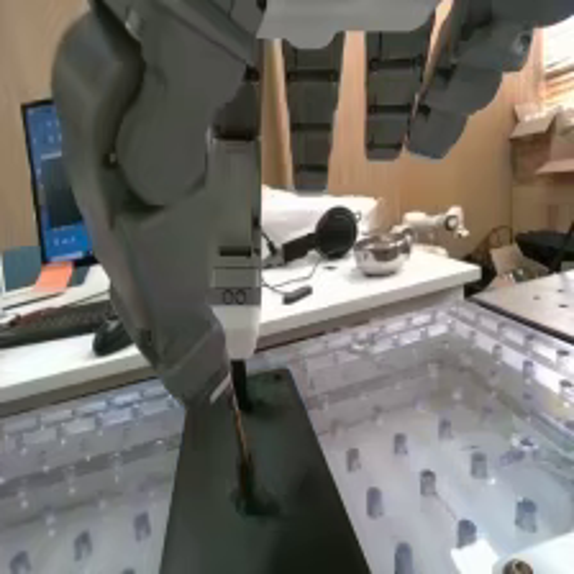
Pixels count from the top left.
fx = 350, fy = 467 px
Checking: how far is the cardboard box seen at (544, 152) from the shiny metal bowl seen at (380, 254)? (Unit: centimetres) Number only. 267.8
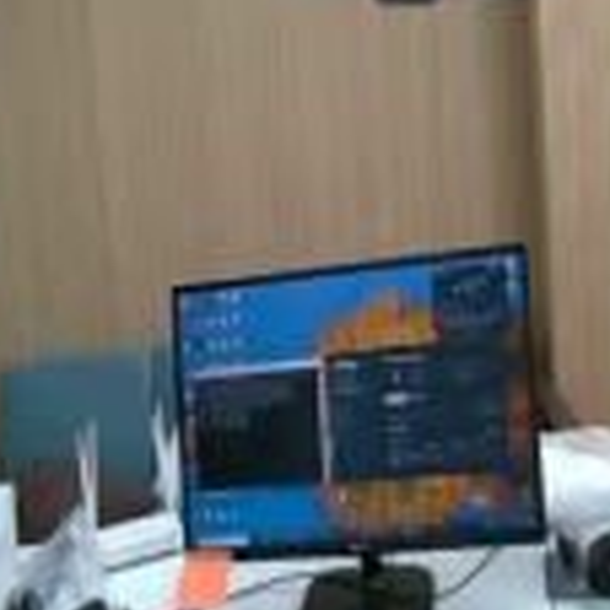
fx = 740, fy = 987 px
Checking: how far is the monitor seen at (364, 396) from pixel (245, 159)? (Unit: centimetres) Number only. 174.4
